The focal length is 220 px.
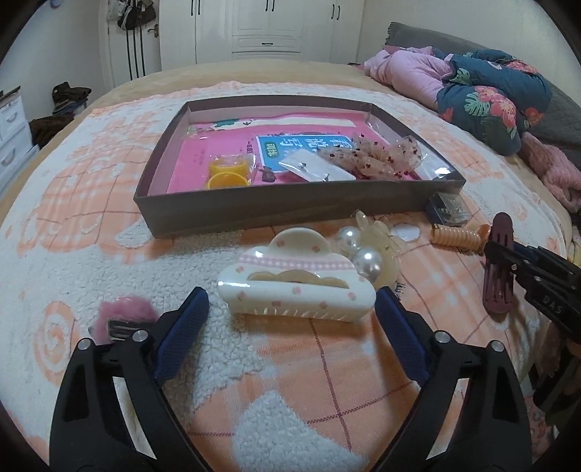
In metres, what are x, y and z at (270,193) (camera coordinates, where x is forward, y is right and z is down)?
(0.140, -0.012, -0.024)

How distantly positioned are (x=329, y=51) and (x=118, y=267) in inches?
118.76

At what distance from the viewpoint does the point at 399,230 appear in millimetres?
173

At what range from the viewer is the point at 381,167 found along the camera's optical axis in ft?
0.579

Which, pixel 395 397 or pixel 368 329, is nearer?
pixel 395 397

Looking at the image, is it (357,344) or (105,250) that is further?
(105,250)

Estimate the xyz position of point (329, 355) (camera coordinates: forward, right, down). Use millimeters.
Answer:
(99, 20, 63)

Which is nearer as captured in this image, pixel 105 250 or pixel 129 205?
pixel 105 250

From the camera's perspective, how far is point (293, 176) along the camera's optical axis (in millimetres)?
206

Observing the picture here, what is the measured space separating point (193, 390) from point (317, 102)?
1.214 feet

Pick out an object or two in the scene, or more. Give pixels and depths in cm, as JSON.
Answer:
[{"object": "box", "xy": [291, 214], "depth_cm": 15.8}]

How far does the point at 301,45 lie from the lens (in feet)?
6.376

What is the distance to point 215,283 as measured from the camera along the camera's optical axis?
0.123m

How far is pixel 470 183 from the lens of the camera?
0.805 feet

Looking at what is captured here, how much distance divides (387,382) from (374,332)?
1.21 inches

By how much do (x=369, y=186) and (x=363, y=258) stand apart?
63 mm

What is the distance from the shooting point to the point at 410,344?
0.228 feet

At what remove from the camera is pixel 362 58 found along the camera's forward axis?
2.099m
